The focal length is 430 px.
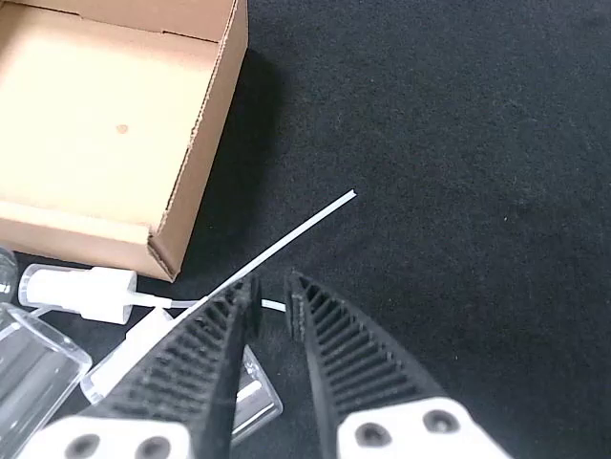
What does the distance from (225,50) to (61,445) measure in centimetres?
17.1

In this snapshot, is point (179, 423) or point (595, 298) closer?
point (179, 423)

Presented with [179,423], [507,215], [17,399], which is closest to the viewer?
[179,423]

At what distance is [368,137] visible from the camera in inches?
9.26

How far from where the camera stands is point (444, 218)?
21.9cm

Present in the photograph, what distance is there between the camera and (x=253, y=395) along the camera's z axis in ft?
0.56

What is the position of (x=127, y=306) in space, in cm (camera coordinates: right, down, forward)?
(-7.2, 3.4, 18.2)

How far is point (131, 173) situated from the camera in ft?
0.71

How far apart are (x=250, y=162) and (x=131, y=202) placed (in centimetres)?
6.2

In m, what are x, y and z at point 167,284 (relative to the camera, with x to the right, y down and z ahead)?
(-0.060, 0.027, 0.196)

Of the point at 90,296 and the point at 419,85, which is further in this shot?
the point at 419,85

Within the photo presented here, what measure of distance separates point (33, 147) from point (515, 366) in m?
0.25

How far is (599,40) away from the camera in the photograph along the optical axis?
0.27 meters

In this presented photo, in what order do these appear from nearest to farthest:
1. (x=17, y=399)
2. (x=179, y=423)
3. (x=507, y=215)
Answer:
(x=179, y=423) < (x=17, y=399) < (x=507, y=215)

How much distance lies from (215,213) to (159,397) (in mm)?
132

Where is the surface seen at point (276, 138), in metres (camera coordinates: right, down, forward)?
(-0.013, -0.046, 0.231)

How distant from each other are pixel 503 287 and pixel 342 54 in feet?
0.52

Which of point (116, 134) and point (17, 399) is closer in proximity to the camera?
point (17, 399)

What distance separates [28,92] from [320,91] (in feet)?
0.51

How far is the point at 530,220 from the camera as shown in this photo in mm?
221

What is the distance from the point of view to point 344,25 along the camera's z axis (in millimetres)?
266

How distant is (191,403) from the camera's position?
0.09m

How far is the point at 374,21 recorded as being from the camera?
268mm
